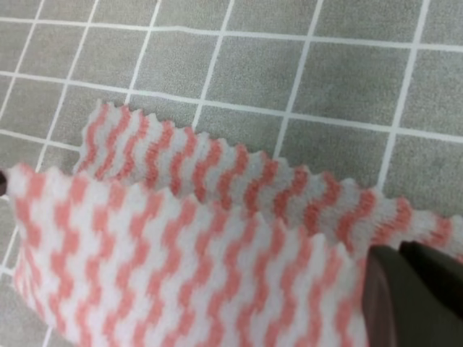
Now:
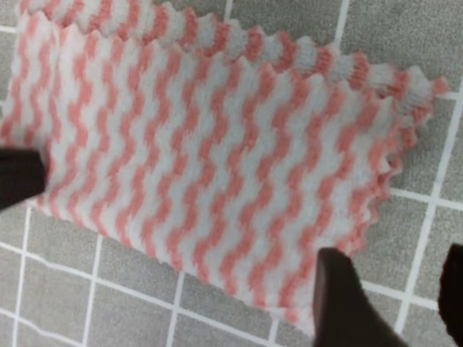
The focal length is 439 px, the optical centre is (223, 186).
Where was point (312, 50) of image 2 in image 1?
[356, 191]
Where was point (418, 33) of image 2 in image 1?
[459, 185]
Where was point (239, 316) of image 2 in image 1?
out of view
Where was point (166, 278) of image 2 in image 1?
out of view
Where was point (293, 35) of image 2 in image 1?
[337, 176]
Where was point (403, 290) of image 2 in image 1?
out of view
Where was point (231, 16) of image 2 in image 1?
[279, 155]
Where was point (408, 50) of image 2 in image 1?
[449, 200]
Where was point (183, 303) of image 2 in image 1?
out of view
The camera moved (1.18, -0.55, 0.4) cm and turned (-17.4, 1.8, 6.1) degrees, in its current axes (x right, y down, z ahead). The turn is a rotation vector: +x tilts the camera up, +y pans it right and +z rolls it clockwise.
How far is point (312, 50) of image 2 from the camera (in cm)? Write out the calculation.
Match in image 1: (356, 191)
Lens distortion: small
Corrected for the turn = (356, 191) rotated by (17.4, -1.8, -6.1) degrees = (340, 40)
Shift in x = 340 - 312 = 28 px
Pixels from centre = 340 - 223 = 117 px
Depth = (focal length * move right - pixels from centre * move ahead) / shift = (439 * 1.18 - 117 * 0.4) / 28 = (518.02 - 46.8) / 28 = 471.22 / 28 = 16.8 cm
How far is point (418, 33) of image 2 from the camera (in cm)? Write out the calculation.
Match in image 1: (459, 185)
Lens distortion: small
Corrected for the turn = (459, 185) rotated by (17.4, -1.8, -6.1) degrees = (446, 23)
Shift in x = 446 - 418 = 28 px
Pixels from centre = 446 - 223 = 223 px
Depth = (focal length * move right - pixels from centre * move ahead) / shift = (439 * 1.18 - 223 * 0.4) / 28 = (518.02 - 89.2) / 28 = 428.82 / 28 = 15.3 cm
